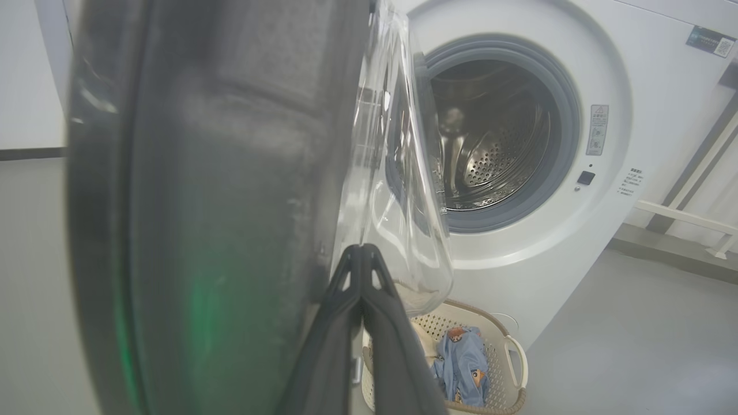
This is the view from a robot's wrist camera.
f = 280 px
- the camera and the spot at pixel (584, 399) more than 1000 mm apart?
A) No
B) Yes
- A) No
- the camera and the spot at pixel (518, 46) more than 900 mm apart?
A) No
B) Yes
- A) No
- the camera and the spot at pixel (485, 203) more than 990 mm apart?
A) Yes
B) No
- B) No
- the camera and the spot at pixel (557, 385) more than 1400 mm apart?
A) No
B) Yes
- A) No
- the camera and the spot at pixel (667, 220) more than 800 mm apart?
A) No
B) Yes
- B) Yes
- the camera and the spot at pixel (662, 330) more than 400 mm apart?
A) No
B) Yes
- B) Yes
